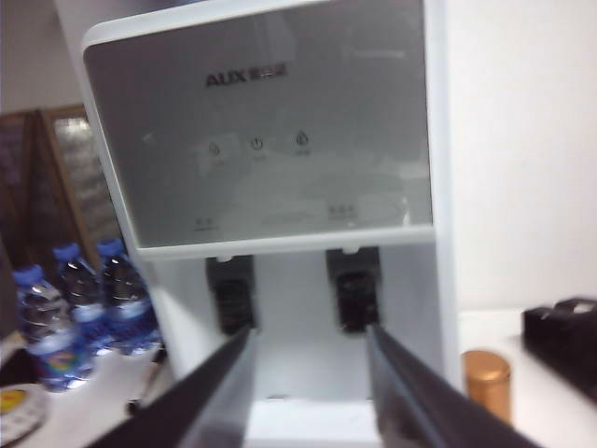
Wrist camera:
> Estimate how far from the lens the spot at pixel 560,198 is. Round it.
approximately 20 inches
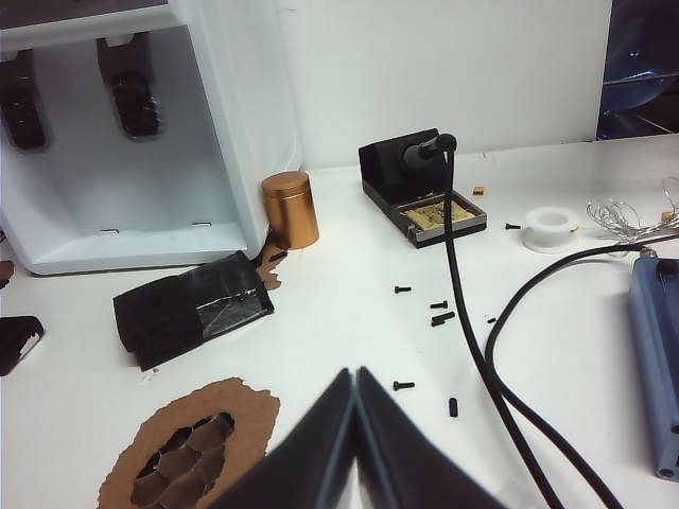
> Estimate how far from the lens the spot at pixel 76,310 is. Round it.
approximately 17 inches
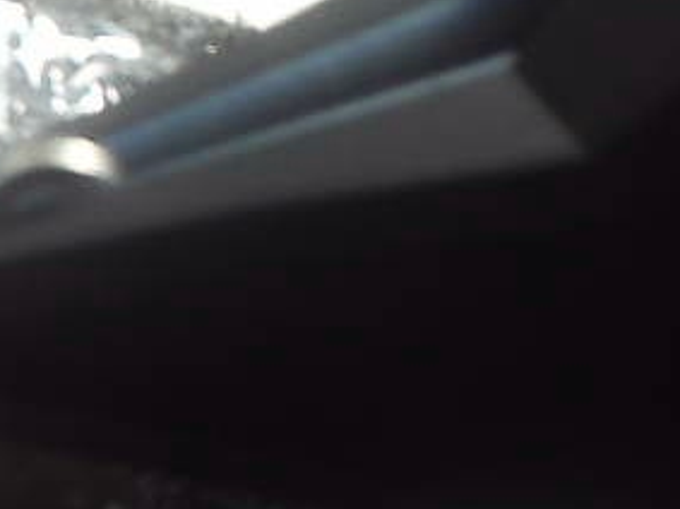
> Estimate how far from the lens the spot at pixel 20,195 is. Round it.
approximately 3 inches
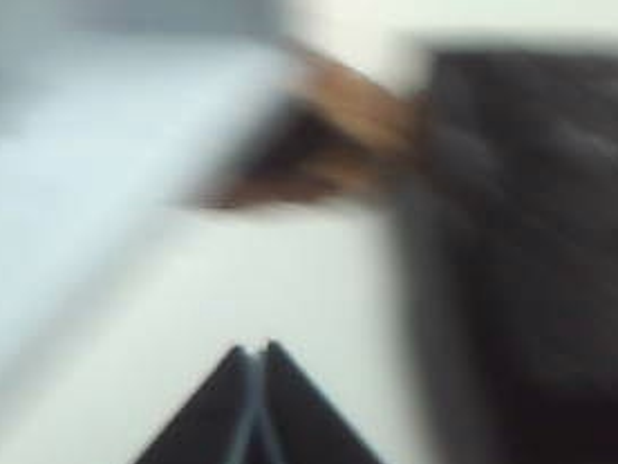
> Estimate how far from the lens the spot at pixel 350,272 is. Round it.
approximately 10 inches
